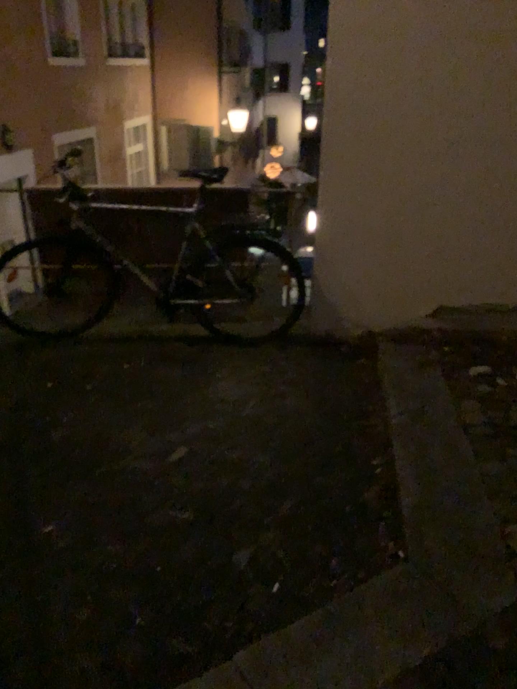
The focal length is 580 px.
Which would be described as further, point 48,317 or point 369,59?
point 48,317

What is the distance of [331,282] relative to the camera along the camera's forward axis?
3.40 meters

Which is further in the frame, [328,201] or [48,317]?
[48,317]

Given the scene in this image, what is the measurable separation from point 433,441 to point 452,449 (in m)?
0.09

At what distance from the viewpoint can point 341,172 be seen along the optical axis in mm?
3121

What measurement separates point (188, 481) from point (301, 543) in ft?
1.81

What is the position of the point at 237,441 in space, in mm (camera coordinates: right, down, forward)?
(-93, 474, 2623)

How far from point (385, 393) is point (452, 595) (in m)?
1.32

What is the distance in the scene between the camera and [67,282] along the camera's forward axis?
11.5ft

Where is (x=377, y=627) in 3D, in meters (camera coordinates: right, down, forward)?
(0.33, 0.80, 1.60)

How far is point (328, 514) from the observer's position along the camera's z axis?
2.18m

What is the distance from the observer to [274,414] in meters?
2.84

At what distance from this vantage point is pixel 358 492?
2.28 meters

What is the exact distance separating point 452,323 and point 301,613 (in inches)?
84.0

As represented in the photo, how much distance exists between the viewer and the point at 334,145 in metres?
3.05

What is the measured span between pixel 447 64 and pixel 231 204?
1.34 meters

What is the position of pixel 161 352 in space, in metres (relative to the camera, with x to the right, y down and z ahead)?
(-0.57, 0.09, 3.43)

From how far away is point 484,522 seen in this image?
6.42ft

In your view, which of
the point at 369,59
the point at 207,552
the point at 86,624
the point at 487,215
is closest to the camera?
the point at 86,624

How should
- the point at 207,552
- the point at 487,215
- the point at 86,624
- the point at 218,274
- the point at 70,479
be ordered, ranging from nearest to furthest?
the point at 86,624 < the point at 207,552 < the point at 70,479 < the point at 487,215 < the point at 218,274

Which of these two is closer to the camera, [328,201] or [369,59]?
[369,59]

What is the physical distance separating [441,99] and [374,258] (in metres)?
0.88

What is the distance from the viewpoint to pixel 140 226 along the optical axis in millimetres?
3373
